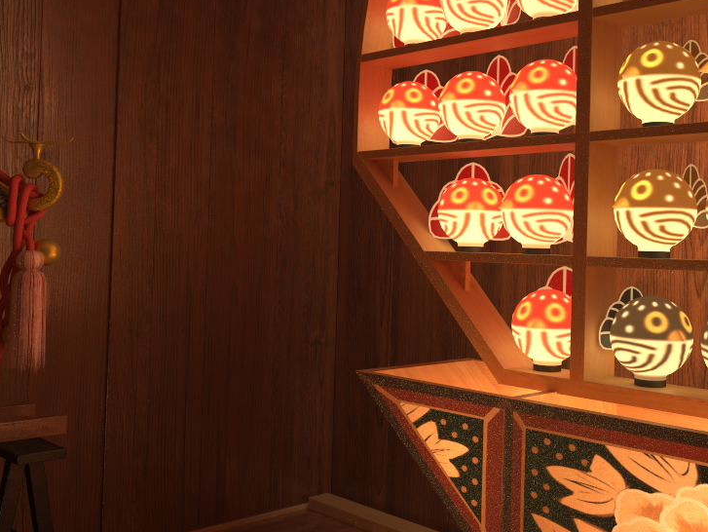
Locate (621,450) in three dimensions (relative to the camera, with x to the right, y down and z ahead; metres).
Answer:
(0.41, 0.28, 1.30)

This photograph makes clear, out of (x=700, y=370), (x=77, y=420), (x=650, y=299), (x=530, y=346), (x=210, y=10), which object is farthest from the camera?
(x=210, y=10)

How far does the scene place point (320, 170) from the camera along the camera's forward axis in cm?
289

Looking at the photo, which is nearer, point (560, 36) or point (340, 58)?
point (560, 36)

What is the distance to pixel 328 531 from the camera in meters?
2.67

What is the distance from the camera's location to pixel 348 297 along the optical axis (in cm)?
292

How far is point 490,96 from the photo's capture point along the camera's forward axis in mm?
1698

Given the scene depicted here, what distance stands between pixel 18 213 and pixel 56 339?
0.73 meters

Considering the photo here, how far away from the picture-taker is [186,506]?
261 centimetres

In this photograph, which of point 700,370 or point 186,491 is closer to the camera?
point 700,370

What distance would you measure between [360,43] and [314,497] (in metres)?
1.59

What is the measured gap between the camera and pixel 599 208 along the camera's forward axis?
1.51 meters

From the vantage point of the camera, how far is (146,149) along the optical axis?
246 cm

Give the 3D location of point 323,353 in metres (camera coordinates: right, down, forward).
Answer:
(-0.10, 0.29, 2.93)

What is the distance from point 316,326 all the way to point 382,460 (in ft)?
1.59

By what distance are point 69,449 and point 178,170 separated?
2.69 ft

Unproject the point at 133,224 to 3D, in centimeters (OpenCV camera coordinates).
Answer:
(-61, -12, 245)

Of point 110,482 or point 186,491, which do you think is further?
point 186,491

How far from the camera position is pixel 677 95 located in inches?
54.5

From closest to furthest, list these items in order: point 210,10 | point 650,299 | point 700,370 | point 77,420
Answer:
point 650,299, point 700,370, point 77,420, point 210,10

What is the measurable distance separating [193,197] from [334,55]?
0.73 m

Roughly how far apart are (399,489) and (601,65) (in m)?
1.65

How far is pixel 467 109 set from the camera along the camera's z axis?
5.57ft
